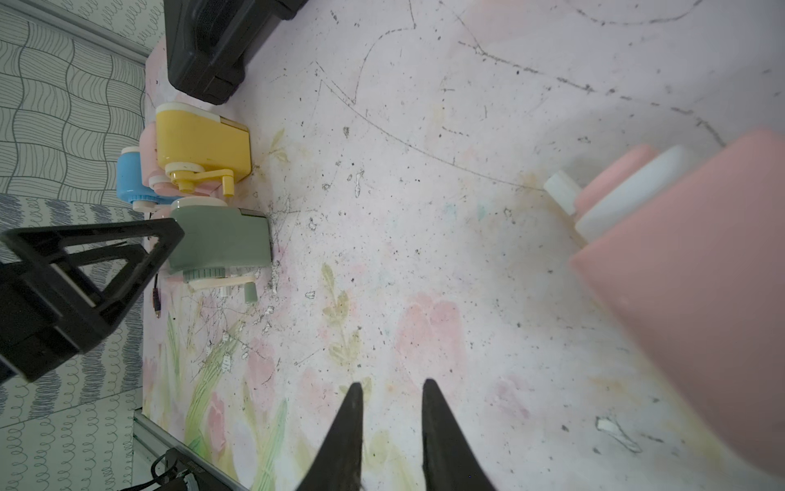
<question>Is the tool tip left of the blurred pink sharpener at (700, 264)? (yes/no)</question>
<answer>yes</answer>
